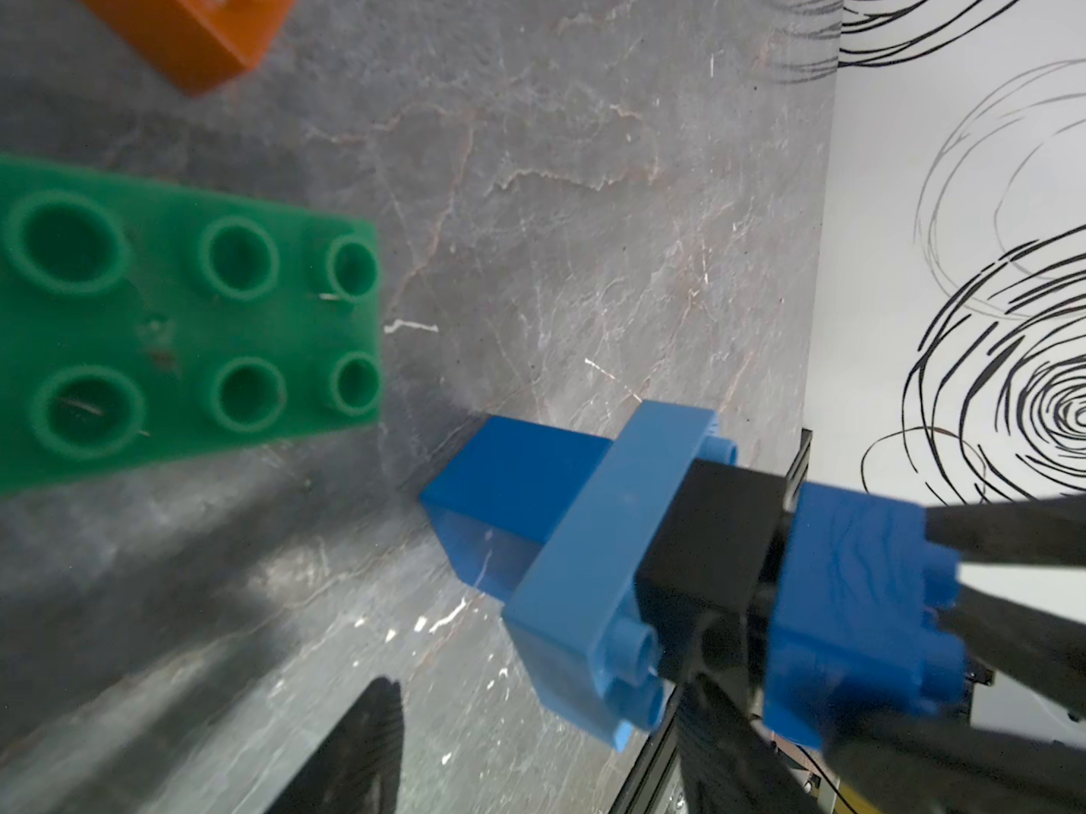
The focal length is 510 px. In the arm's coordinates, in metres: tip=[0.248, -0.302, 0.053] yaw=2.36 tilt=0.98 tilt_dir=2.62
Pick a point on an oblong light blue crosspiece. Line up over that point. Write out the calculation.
Oblong light blue crosspiece: at (603, 580)
Going straight down, the gripper lands at: (537, 696)
Gap right in the image: about 0.006 m
Gap up in the image: about 0.023 m
Image right, in the arm's axes = (cos(yaw), sin(yaw)) = (cos(2.36), sin(2.36)) = (-0.710, 0.704)
Image up, in the arm's axes = (-sin(yaw), cos(yaw)) = (-0.704, -0.710)
Move = gap right * image right + gap up * image up = 0.006 * (-0.710, 0.704) + 0.023 * (-0.704, -0.710) = (-0.020, -0.012) m
Goal = tip + move = (0.248, -0.302) + (-0.020, -0.012) = (0.228, -0.314) m
Length of the move = sqrt((-0.020)^2 + (-0.012)^2) = 0.023 m
Lined up before moving (within 0.02 m)? 0.023 >= 0.02, so no
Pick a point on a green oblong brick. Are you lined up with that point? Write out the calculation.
Green oblong brick: at (89, 318)
Going straight down, the gripper lands at: (537, 696)
Gap right in the image: about -0.048 m
Gap up in the image: about 0.068 m
Image right, in the arm's axes = (cos(yaw), sin(yaw)) = (cos(2.36), sin(2.36)) = (-0.710, 0.704)
Image up, in the arm's axes = (-sin(yaw), cos(yaw)) = (-0.704, -0.710)
Move = gap right * image right + gap up * image up = -0.048 * (-0.710, 0.704) + 0.068 * (-0.704, -0.710) = (-0.014, -0.082) m
Goal = tip + move = (0.248, -0.302) + (-0.014, -0.082) = (0.234, -0.384) m
Length of the move = sqrt((-0.014)^2 + (-0.082)^2) = 0.083 m
Lined up (within 0.02 m)? 0.083 >= 0.02, so no
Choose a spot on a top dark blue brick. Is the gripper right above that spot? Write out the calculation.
Top dark blue brick: at (854, 610)
Going straight down, the gripper lands at: (537, 696)
Gap right in the image: about 0.018 m
Gap up in the image: about 0.025 m
Image right, in the arm's axes = (cos(yaw), sin(yaw)) = (cos(2.36), sin(2.36)) = (-0.710, 0.704)
Image up, in the arm's axes = (-sin(yaw), cos(yaw)) = (-0.704, -0.710)
Move = gap right * image right + gap up * image up = 0.018 * (-0.710, 0.704) + 0.025 * (-0.704, -0.710) = (-0.030, -0.005) m
Goal = tip + move = (0.248, -0.302) + (-0.030, -0.005) = (0.218, -0.307) m
Length of the move = sqrt((-0.030)^2 + (-0.005)^2) = 0.030 m
Lined up (within 0.02 m)? 0.030 >= 0.02, so no
